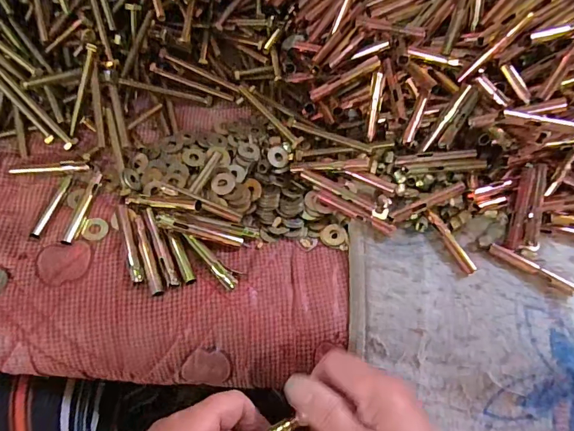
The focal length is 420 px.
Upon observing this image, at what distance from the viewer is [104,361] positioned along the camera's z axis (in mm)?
306

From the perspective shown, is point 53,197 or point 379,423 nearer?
point 379,423

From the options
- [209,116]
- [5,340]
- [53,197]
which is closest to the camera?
[5,340]

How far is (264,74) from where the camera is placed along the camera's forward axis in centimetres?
41.1

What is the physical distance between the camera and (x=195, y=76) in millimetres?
412

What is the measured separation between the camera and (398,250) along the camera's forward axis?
336 mm

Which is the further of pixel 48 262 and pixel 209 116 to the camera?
pixel 209 116

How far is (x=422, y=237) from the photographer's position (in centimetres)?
34.5

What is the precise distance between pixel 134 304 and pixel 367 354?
0.561 feet

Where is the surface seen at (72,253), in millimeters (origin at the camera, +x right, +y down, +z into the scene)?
(-159, 29, 314)

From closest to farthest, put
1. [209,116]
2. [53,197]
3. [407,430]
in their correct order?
[407,430] < [53,197] < [209,116]

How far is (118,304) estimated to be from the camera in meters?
0.303

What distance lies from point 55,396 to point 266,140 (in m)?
0.269

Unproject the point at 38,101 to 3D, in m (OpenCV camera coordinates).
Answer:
(-0.216, -0.099, 0.368)

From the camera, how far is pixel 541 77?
1.104 feet

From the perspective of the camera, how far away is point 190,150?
37.3 cm

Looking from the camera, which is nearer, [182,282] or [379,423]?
[379,423]

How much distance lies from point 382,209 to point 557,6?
0.203m

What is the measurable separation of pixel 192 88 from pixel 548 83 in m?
0.306

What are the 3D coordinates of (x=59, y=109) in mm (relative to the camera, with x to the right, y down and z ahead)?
(-199, -93, 371)

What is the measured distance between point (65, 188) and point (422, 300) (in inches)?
11.63

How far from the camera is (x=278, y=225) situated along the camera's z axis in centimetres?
34.8

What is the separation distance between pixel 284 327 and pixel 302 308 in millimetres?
19
